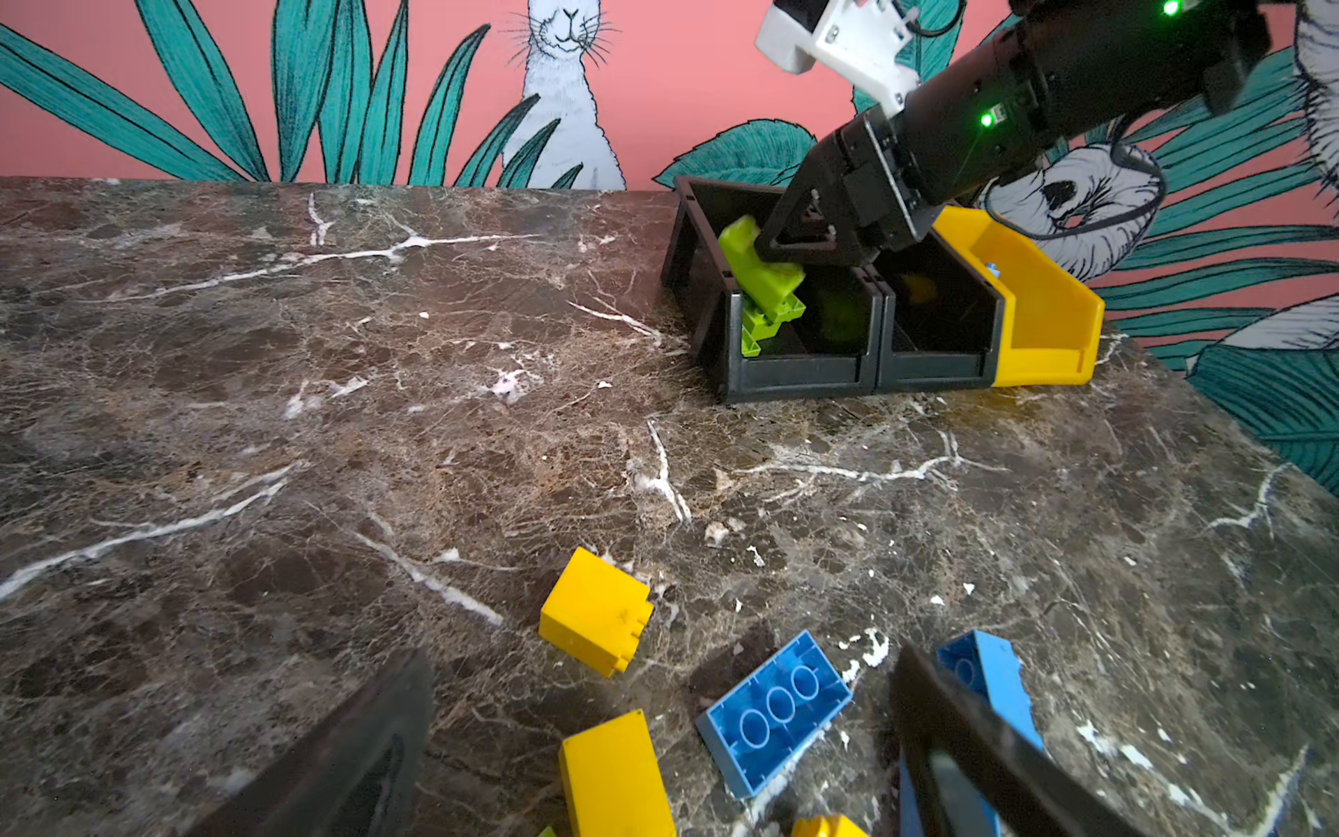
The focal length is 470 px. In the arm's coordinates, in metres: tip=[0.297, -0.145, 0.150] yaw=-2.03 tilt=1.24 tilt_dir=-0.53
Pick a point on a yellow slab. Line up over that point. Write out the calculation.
Yellow slab: pixel (616, 775)
Where the gripper would land: (591, 769)
Offset right in the picture ≈ 0.010 m
Offset up in the picture ≈ -0.002 m
Picture right, in the arm's axes = (cos(yaw), sin(yaw)) = (cos(-2.03), sin(-2.03)) = (-0.443, -0.896)
Picture up, in the arm's axes = (-sin(yaw), cos(yaw)) = (0.896, -0.443)
Move = offset right * picture right + offset up * picture up = 0.010 * (-0.443, -0.896) + (-0.002) * (0.896, -0.443) = (-0.006, -0.008) m
Goal = tip + move = (0.297, -0.145) + (-0.006, -0.008) = (0.291, -0.153) m
Length of the move = sqrt((-0.006)^2 + (-0.008)^2) = 0.010 m
Lined up before moving (within 0.02 m)? 0.010 < 0.02, so yes
